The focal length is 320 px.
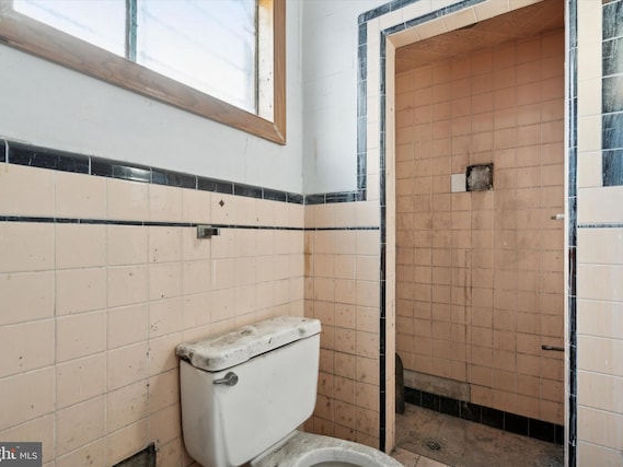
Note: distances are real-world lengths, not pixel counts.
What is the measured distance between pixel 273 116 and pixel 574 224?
1.19 meters

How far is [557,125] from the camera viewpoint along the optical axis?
67.6 inches

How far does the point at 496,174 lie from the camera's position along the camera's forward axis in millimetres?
1886

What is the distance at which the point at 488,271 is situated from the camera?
1915 millimetres

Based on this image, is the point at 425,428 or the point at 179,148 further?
the point at 425,428

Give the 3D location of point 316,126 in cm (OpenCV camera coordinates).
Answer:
(3, -52, 157)

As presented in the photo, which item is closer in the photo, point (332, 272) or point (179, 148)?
point (179, 148)

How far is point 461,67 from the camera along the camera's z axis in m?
2.00

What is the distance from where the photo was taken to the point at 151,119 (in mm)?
971

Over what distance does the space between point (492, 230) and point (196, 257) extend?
1667mm

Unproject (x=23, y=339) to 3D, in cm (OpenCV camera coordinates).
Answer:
(-64, 23, 73)

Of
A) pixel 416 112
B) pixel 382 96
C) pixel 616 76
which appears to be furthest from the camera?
pixel 416 112

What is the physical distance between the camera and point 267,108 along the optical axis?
144 cm

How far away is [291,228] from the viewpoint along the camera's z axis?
1.50 meters

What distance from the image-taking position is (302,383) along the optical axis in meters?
1.19

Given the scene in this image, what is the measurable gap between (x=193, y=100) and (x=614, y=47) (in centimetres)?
134

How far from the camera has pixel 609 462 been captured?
0.99 m

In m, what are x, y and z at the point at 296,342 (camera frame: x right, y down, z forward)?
(-0.05, 0.39, 1.17)

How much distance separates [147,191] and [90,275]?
0.27m

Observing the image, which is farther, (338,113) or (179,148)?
(338,113)

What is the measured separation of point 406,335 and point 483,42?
1.85 metres

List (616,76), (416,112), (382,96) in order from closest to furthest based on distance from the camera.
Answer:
(616,76)
(382,96)
(416,112)

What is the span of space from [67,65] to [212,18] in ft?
2.22
